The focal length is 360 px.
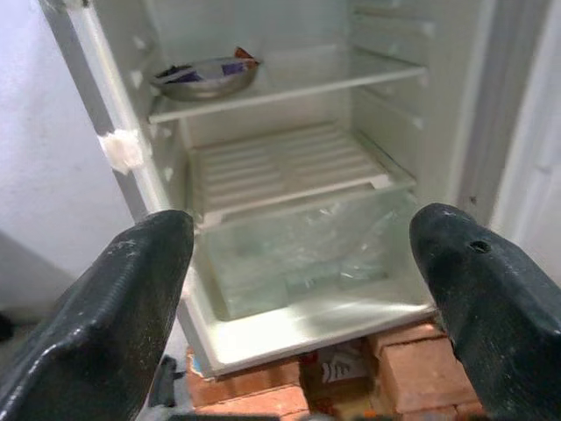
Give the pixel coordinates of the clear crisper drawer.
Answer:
[298, 255]

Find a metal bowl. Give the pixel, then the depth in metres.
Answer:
(207, 77), 0.475 metres

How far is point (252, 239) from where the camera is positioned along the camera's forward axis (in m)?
0.586

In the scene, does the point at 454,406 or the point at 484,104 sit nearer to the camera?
the point at 484,104

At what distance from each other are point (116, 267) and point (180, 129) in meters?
0.651

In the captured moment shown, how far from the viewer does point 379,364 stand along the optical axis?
0.706 m

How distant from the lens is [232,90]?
483mm

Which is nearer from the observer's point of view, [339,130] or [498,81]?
[498,81]

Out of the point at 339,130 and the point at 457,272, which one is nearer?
the point at 457,272

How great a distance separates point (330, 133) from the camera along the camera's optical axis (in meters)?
0.734

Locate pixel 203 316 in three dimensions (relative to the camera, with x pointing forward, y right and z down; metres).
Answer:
(0.556, -0.122, 0.164)

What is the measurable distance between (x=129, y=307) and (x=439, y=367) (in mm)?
681

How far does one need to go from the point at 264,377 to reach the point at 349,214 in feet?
1.122

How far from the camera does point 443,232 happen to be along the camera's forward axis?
0.083 m

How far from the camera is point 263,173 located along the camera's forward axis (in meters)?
0.628

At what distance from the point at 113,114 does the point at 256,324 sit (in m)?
0.449

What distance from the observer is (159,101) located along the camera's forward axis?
48.4 centimetres

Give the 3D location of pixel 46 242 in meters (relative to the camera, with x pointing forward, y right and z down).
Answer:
(0.839, -0.556, 0.076)

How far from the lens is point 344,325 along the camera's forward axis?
2.126 ft
